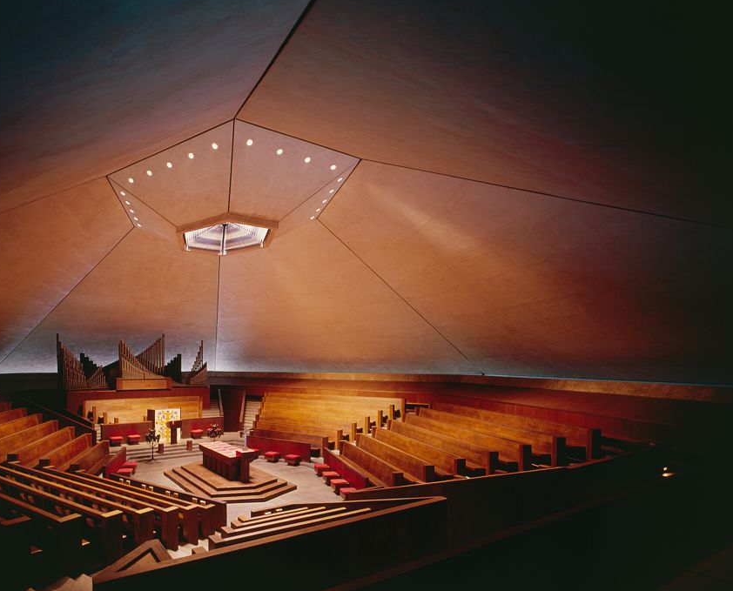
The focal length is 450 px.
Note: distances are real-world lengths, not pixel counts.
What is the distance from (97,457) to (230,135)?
5248 millimetres

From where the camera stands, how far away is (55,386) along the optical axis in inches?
346

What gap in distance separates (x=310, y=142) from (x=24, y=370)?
8.34 metres

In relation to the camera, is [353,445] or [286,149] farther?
[353,445]

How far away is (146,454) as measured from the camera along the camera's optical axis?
8.07 m

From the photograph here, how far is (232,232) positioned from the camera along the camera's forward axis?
25.0 feet

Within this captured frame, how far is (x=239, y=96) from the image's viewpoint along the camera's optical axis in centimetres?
398

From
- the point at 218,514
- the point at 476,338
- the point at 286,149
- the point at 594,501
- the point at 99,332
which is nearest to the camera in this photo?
the point at 594,501

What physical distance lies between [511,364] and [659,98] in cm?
595

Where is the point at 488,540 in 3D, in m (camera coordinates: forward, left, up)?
(1.56, -0.43, -0.87)

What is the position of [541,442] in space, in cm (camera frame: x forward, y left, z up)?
(507, -196, -167)

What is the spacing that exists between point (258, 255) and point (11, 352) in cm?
513

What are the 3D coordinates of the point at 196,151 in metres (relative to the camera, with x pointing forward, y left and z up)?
(5.21, 2.01, 1.68)

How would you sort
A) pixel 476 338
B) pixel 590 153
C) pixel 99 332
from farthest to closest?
pixel 99 332 → pixel 476 338 → pixel 590 153

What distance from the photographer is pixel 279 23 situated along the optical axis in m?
2.69

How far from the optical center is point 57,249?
6.24m

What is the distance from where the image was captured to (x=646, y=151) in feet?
9.06

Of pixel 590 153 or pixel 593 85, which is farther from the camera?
pixel 590 153

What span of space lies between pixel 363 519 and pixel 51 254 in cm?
630

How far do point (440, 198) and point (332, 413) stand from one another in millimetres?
5075

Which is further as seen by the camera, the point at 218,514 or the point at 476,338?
the point at 476,338

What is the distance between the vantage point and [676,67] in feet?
6.77

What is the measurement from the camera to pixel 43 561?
2.92 metres
